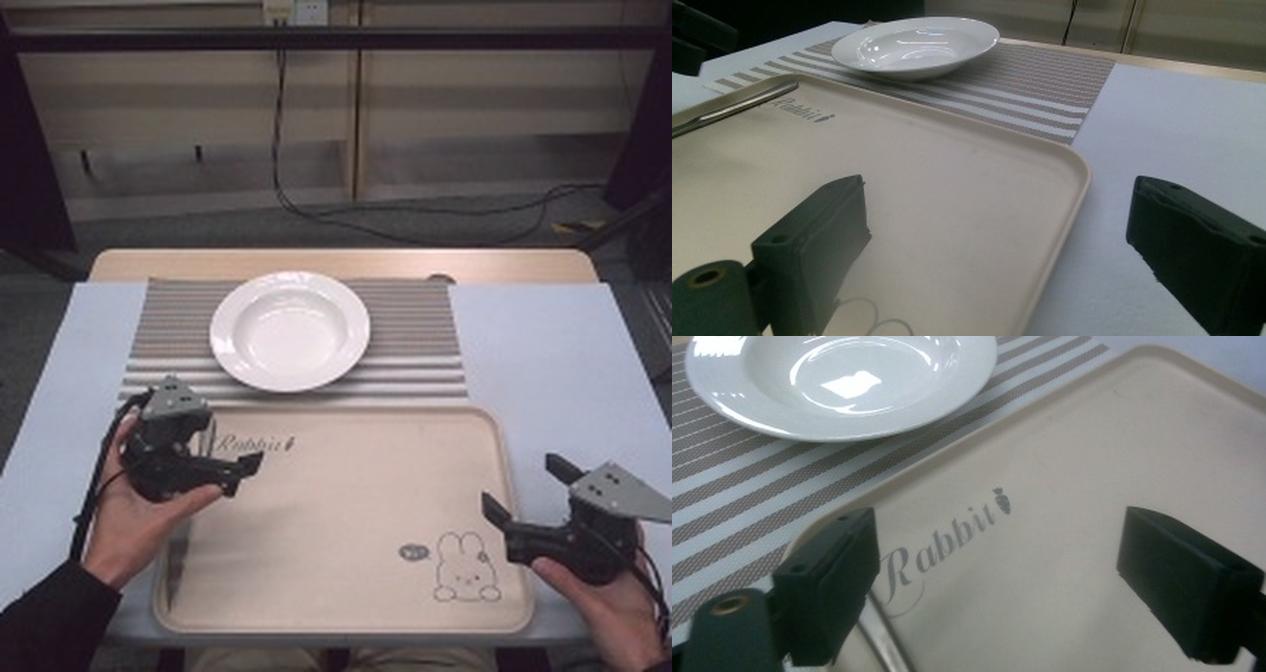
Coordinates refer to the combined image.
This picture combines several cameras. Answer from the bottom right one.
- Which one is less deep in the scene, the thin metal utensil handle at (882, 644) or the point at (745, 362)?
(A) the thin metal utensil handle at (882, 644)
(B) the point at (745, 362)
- A
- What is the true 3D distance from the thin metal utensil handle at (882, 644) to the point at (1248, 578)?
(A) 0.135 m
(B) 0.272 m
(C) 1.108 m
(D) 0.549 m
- A
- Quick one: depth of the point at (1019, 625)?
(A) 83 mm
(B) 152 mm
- B
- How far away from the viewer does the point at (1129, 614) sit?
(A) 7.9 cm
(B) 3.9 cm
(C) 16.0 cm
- C
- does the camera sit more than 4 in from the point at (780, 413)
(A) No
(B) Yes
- B
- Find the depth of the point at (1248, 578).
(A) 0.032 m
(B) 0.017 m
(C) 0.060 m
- C
